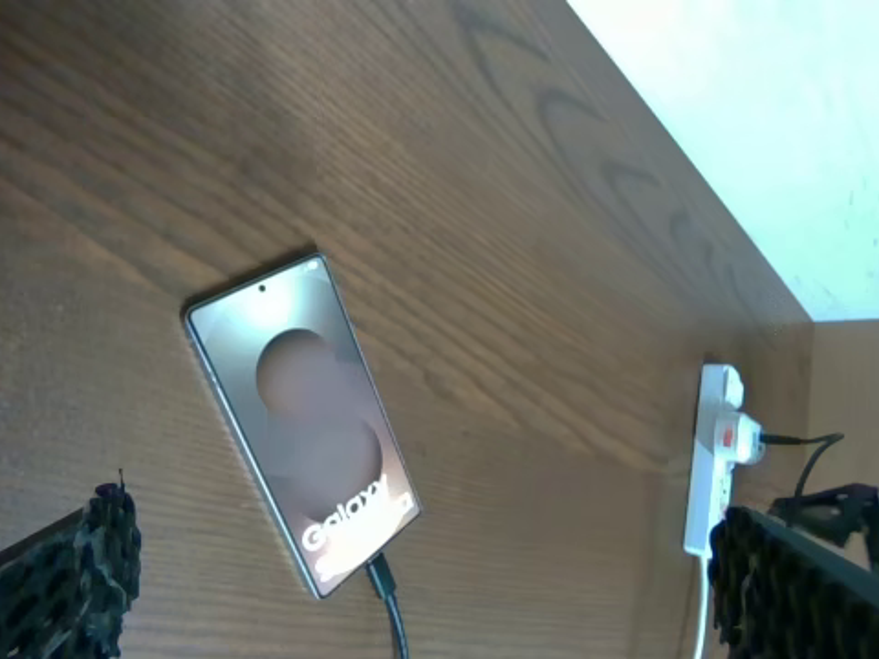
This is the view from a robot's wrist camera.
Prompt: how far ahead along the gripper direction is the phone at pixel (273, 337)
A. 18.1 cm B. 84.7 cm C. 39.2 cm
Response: A

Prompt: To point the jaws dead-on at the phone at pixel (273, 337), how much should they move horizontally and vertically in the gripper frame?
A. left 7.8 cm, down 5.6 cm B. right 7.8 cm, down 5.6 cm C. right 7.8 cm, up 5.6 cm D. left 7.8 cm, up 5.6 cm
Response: A

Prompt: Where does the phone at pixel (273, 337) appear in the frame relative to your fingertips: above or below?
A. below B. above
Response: B

